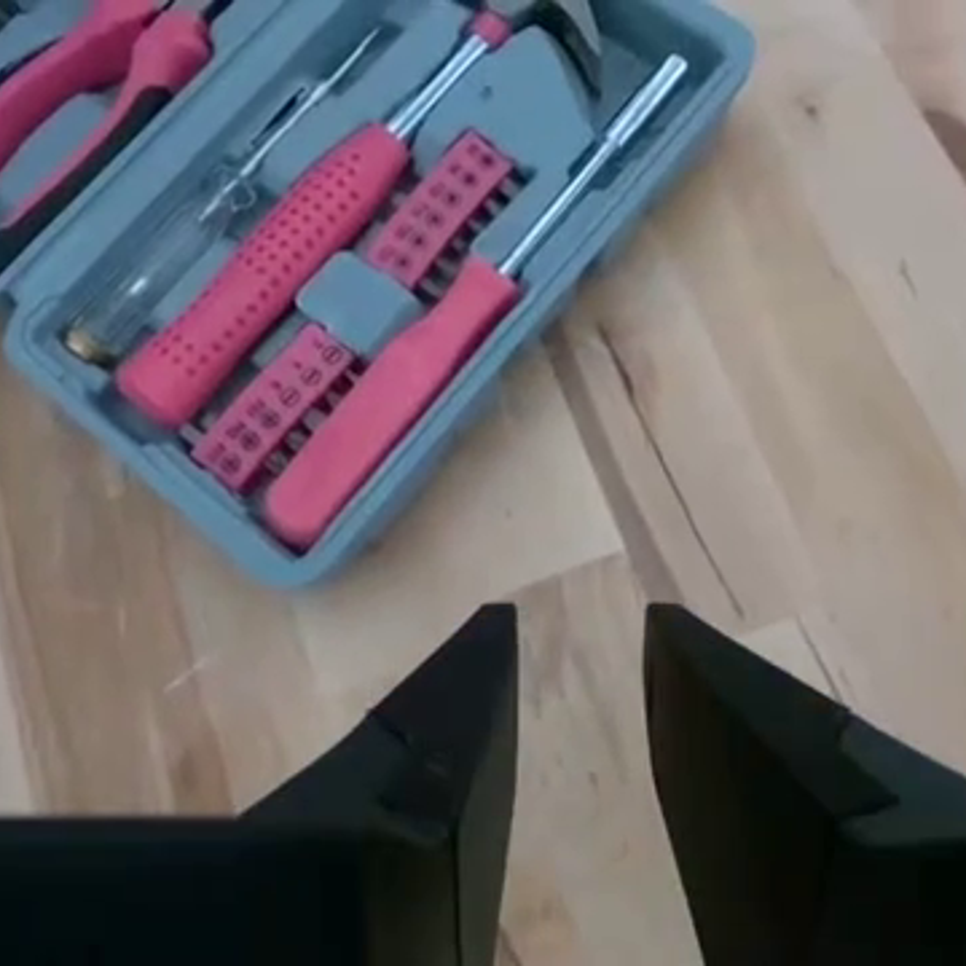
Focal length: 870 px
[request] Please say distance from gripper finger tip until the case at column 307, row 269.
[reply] 166 mm
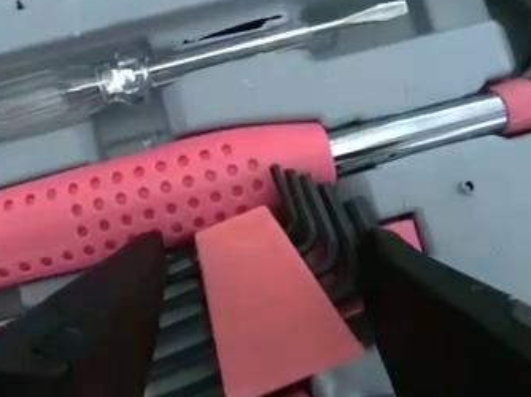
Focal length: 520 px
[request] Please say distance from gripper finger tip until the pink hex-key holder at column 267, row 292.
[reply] 13 mm
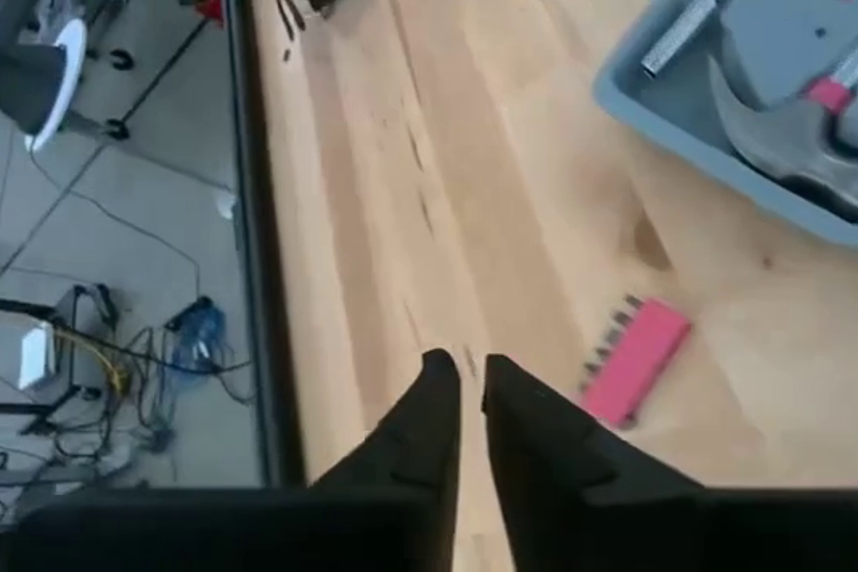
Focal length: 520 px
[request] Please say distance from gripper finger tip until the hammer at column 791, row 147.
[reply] 141 mm
